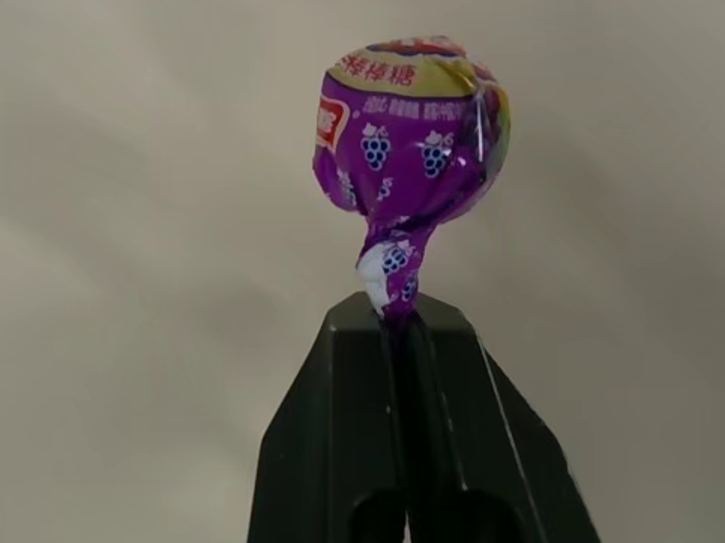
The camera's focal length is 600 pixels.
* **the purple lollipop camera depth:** 3.3 inches
